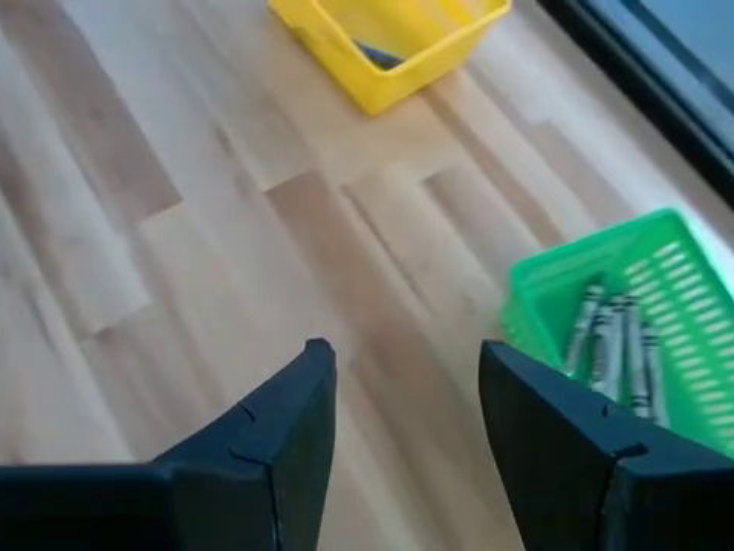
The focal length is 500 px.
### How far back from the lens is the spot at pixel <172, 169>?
Around 31.0 centimeters.

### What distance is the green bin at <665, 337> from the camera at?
I'd say 29.7 centimeters.

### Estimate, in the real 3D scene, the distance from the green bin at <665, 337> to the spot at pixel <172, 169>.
Approximately 32.1 centimeters.

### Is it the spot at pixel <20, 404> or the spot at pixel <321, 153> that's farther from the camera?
The spot at pixel <321, 153> is deeper.

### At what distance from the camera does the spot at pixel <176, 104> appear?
Estimated at 32.7 centimeters.

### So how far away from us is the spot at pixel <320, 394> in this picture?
The camera is 8.1 centimeters from the spot at pixel <320, 394>.

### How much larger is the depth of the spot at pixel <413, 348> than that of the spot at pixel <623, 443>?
My estimate is 22.5 centimeters.

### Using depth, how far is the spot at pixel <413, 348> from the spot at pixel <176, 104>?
roughly 22.1 centimeters

